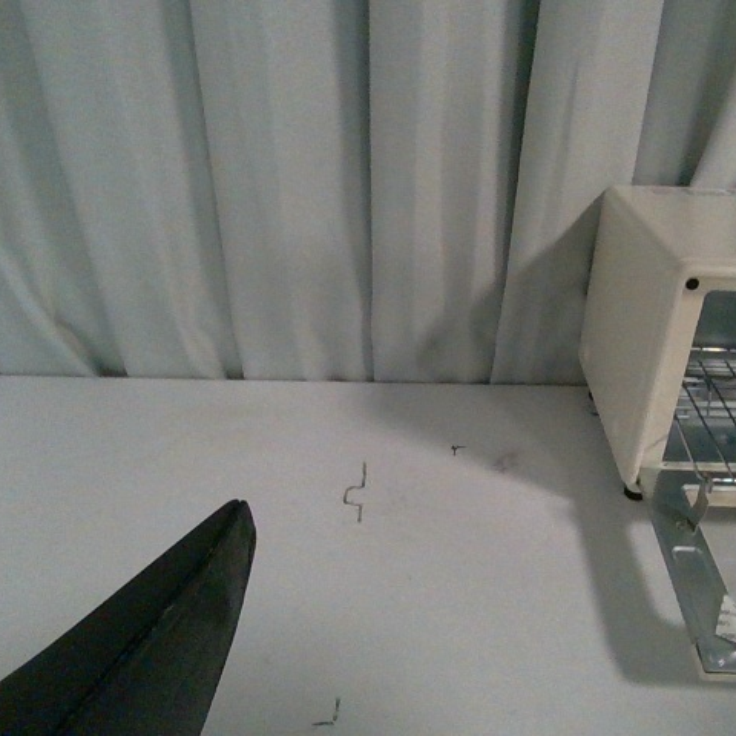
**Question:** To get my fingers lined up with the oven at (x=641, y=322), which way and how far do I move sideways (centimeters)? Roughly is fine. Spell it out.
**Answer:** Right: fourteen centimetres.

